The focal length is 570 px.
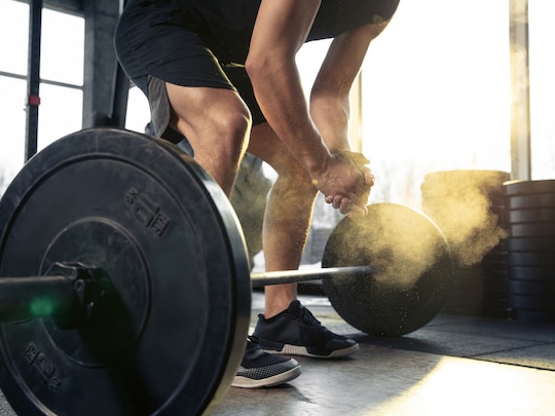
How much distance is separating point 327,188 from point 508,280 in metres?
2.13

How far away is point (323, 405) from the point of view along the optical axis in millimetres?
1154

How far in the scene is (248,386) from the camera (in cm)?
127

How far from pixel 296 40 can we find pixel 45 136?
18.7 feet

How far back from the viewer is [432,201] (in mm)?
3094

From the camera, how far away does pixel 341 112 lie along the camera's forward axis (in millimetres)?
1551

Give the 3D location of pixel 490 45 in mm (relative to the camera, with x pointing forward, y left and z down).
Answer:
(3766, -1396, -1064)

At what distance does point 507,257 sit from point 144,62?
2.42m

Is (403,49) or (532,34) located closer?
(532,34)

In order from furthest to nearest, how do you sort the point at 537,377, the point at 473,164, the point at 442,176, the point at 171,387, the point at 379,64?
the point at 379,64 > the point at 473,164 > the point at 442,176 > the point at 537,377 > the point at 171,387

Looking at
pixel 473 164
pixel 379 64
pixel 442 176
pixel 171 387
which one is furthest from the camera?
pixel 379 64

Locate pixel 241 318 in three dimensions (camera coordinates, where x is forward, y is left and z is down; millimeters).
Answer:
(715, 46, 140)

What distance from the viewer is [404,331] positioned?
6.73 ft

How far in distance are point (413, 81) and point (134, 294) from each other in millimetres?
3887

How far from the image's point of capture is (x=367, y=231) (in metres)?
2.02

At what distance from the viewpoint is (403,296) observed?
199 cm

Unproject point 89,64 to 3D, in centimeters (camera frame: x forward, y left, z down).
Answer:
(709, 237, -181)

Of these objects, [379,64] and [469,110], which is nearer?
[469,110]

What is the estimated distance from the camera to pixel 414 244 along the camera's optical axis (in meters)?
2.00

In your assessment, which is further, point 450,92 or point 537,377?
point 450,92

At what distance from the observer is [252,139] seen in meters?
1.73

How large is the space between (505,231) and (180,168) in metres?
2.70

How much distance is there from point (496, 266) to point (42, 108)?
523 cm
